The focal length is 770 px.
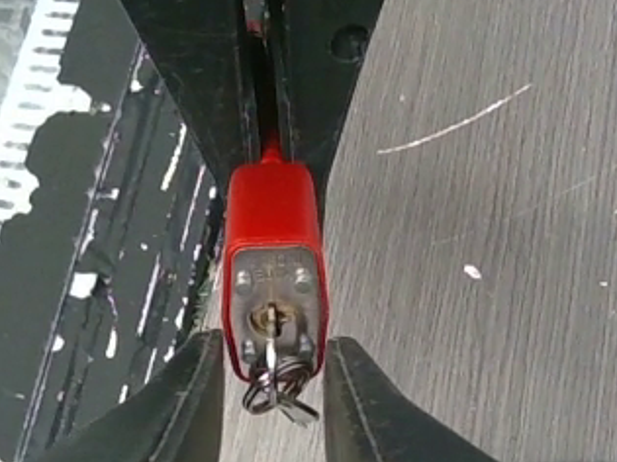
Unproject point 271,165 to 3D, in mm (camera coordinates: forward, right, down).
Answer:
(157, -8, -13)

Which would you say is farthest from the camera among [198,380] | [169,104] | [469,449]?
[169,104]

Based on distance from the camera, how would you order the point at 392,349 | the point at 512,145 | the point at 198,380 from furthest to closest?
1. the point at 512,145
2. the point at 392,349
3. the point at 198,380

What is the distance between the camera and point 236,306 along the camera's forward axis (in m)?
0.137

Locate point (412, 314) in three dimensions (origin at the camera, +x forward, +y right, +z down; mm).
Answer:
(347, 46, 38)

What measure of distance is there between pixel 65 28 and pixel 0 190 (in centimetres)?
9.6

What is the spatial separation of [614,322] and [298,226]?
0.795 feet

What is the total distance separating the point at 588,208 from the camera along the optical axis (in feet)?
1.154

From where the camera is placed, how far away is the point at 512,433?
32.6 centimetres

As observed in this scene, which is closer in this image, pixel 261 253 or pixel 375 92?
pixel 261 253

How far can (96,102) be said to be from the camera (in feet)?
1.304

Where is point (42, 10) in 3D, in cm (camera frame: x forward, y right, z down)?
(42.0, -14.6, -12.1)

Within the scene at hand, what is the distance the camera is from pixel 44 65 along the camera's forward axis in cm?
40.9

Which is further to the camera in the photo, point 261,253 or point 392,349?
point 392,349

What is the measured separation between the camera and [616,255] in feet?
1.127

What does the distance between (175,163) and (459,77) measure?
0.478 ft

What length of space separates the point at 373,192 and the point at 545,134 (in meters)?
0.085

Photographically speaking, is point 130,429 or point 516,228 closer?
point 130,429

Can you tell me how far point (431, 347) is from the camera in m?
0.341

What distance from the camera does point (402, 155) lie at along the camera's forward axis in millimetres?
371

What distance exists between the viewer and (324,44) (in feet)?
0.490

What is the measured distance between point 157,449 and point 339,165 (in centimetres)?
29.3

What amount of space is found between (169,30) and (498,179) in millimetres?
249
